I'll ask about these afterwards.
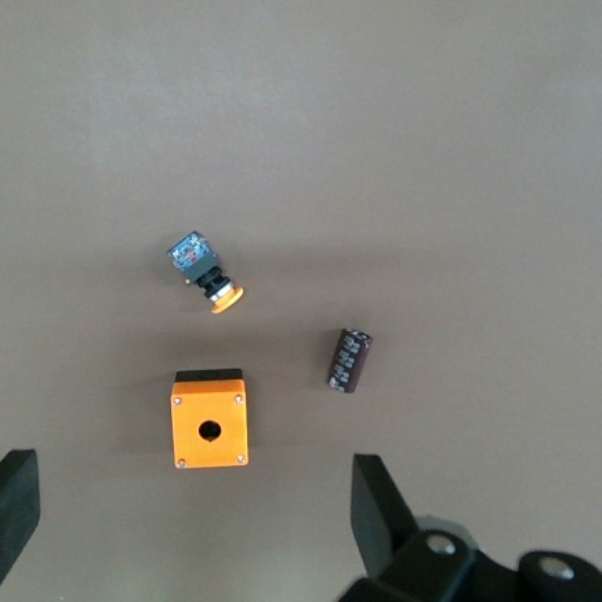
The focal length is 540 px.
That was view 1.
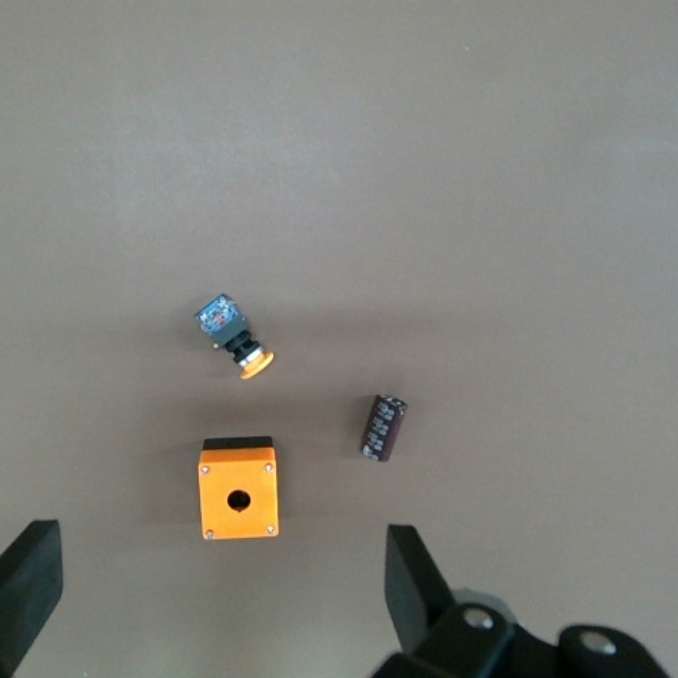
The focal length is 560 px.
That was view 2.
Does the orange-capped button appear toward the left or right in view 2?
left
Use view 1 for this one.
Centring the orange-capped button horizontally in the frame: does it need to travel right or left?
right
